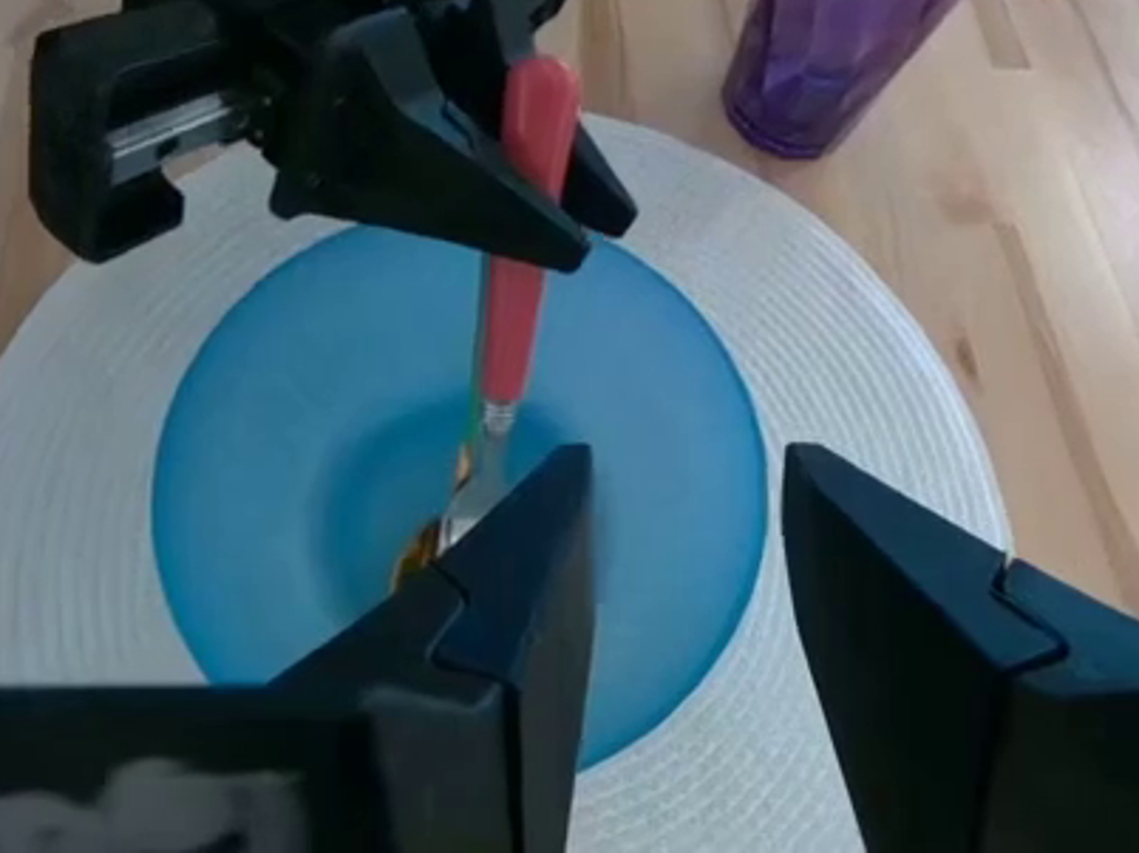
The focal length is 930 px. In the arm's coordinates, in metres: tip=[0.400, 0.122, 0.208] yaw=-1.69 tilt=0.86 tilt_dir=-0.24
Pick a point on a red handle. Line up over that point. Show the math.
Red handle: pixel (542, 114)
Where the gripper would land: (566, 708)
Gap right in the image ≈ -0.020 m
Gap up in the image ≈ 0.125 m
Image right, in the arm's axes = (cos(yaw), sin(yaw)) = (cos(-1.69), sin(-1.69)) = (-0.119, -0.993)
Image up, in the arm's axes = (-sin(yaw), cos(yaw)) = (0.993, -0.119)
Move = gap right × image right + gap up × image up = -0.020 × (-0.119, -0.993) + 0.125 × (0.993, -0.119) = (0.127, 0.005) m
New position = tip + move = (0.400, 0.122) + (0.127, 0.005) = (0.527, 0.127) m
Distance to move = √(0.127² + 0.005²) = 0.127 m
Lined up before moving (within 0.02 m)? 0.127 ≥ 0.02, so no
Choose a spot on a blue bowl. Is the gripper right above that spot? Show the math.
Blue bowl: pixel (321, 400)
Where the gripper would land: (566, 708)
Gap right in the image ≈ -0.084 m
Gap up in the image ≈ 0.089 m
Image right, in the arm's axes = (cos(yaw), sin(yaw)) = (cos(-1.69), sin(-1.69)) = (-0.119, -0.993)
Image up, in the arm's axes = (-sin(yaw), cos(yaw)) = (0.993, -0.119)
Move = gap right × image right + gap up × image up = -0.084 × (-0.119, -0.993) + 0.089 × (0.993, -0.119) = (0.098, 0.073) m
New position = tip + move = (0.400, 0.122) + (0.098, 0.073) = (0.498, 0.195) m
Distance to move = √(0.098² + 0.073²) = 0.122 m
Lined up (within 0.02 m)? 0.122 ≥ 0.02, so no
